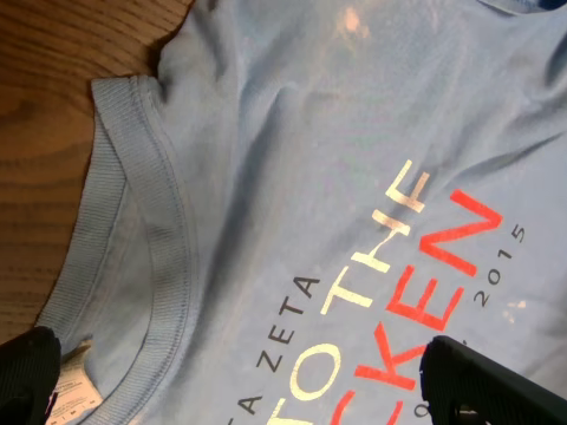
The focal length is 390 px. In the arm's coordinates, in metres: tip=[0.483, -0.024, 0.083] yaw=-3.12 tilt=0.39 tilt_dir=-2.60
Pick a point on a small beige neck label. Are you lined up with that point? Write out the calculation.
Small beige neck label: at (80, 399)
Going straight down, the gripper lands at: (177, 238)
Offset right in the picture ≈ -0.049 m
Offset up in the picture ≈ -0.073 m
Picture right, in the arm's axes = (cos(yaw), sin(yaw)) = (cos(-3.12), sin(-3.12)) = (-1.000, -0.022)
Picture up, in the arm's axes = (-sin(yaw), cos(yaw)) = (0.022, -1.000)
Move = offset right · picture right + offset up · picture up = -0.049 · (-1.000, -0.022) + (-0.073) · (0.022, -1.000) = (0.047, 0.074) m
New position = tip + move = (0.483, -0.024) + (0.047, 0.074) = (0.530, 0.050) m
Length of the move = √(0.047² + 0.074²) = 0.088 m
Lined up (within 0.02 m)? 0.088 ≥ 0.02, so no
